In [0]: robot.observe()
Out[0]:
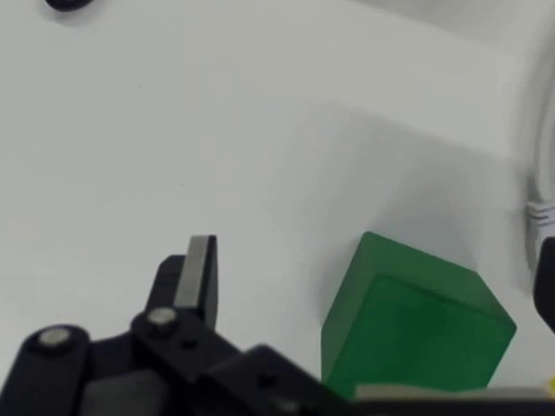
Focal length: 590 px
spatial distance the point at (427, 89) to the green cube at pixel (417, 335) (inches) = 4
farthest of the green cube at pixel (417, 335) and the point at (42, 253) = point at (42, 253)
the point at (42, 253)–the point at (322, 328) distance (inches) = 5
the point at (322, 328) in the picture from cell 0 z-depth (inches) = 10
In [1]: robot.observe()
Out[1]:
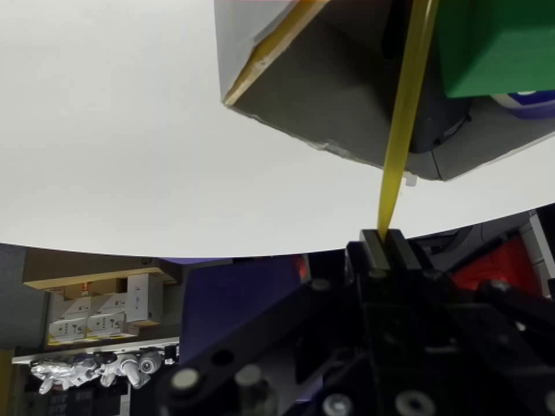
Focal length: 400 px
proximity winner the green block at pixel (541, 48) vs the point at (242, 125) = green block at pixel (541, 48)
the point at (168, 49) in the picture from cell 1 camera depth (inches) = 10
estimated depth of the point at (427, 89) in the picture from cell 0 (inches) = 9
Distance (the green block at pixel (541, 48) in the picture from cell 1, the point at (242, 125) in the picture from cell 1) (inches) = 10
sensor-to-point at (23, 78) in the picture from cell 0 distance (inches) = 9
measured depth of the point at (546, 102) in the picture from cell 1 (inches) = 8
